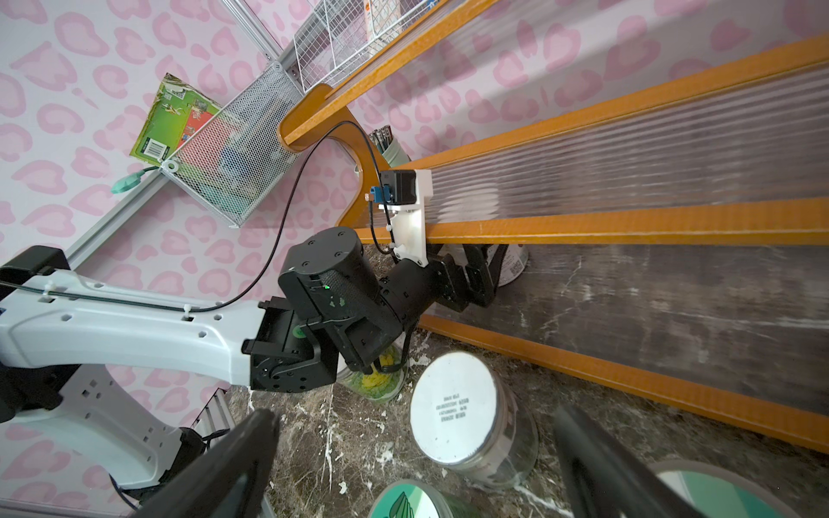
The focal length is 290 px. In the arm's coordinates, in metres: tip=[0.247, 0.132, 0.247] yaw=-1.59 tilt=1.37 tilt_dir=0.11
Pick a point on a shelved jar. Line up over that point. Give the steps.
Shelved jar: at (513, 265)
Where the gripper would land: below the image
Gap right in the image: about 0.024 m
Gap up in the image: about 0.269 m
Image right, in the arm's axes = (cos(yaw), sin(yaw)) = (cos(-1.59), sin(-1.59)) = (-0.019, -1.000)
Image up, in the arm's axes = (-sin(yaw), cos(yaw)) = (1.000, -0.019)
Move = gap right * image right + gap up * image up = 0.024 * (-0.019, -1.000) + 0.269 * (1.000, -0.019) = (0.269, -0.029) m
New position = tip + move = (0.247, 0.132) + (0.269, -0.029) = (0.516, 0.103) m
Distance to move = sqrt(0.269^2 + (-0.029)^2) = 0.271 m
Already lined up (within 0.02 m)? 0.271 >= 0.02, so no
